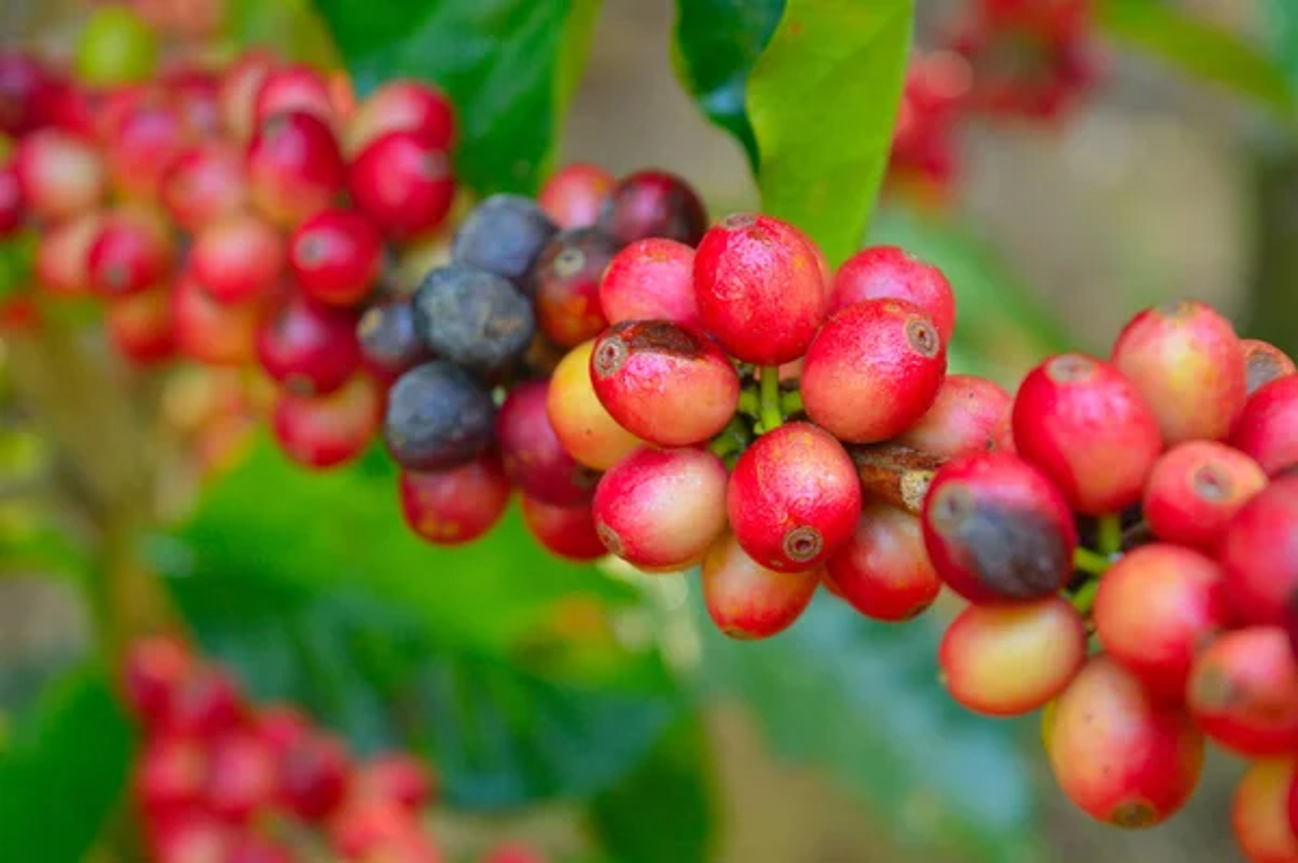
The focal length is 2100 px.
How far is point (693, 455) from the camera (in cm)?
21.1
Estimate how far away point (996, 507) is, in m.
0.186
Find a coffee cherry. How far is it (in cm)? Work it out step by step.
Pixel: (1121, 749)
Opposite edges: (1071, 684), (1173, 814)
Span in pixels = sqrt((1173 - 1071)**2 + (814 - 684)**2) = 165 px
True span ~ 1.5 cm
Depth = focal length * true span / span in pixels = 2100 * 1.5 / 165 = 19.1 cm
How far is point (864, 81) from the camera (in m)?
0.250
